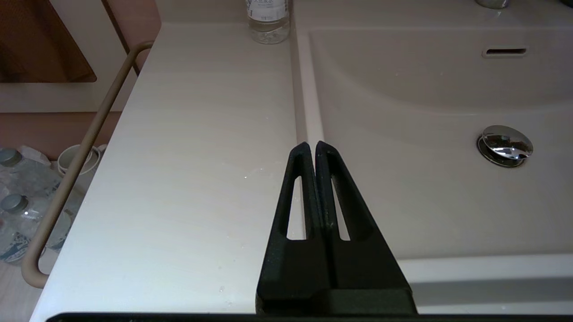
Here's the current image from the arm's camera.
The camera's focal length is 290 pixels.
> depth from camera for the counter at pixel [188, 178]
approx. 11.9 inches
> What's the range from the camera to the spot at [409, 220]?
approx. 12.9 inches
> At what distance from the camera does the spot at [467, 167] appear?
approx. 15.3 inches
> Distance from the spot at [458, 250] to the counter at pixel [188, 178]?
approx. 11.7 inches
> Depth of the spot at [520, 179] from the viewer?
approx. 14.8 inches
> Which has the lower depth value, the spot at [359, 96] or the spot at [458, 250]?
the spot at [458, 250]
